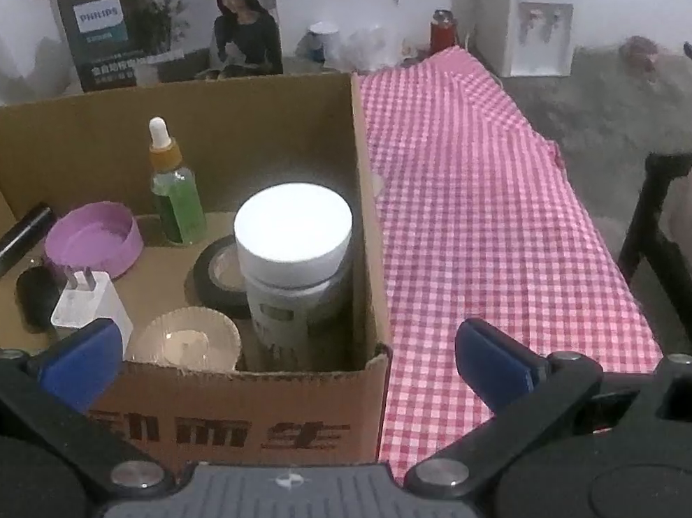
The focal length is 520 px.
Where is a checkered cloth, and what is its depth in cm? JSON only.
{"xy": [490, 234], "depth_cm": 33.8}
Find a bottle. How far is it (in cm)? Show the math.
Pixel: (179, 209)
Edges: (151, 187), (193, 175)
Size in pixels = √((193 − 151)² + (187 − 175)²) = 44 px
Physical size ≈ 2.9 cm
Distance from the camera = focal length × physical size ÷ size in pixels = 520 × 2.9 ÷ 44 = 34.3 cm
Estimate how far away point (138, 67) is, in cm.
100.9
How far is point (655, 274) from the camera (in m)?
0.579
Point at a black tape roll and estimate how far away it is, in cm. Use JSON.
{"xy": [222, 294], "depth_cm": 30.4}
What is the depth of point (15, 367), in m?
0.080
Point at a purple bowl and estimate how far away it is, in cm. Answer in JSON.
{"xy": [98, 238], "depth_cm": 36.8}
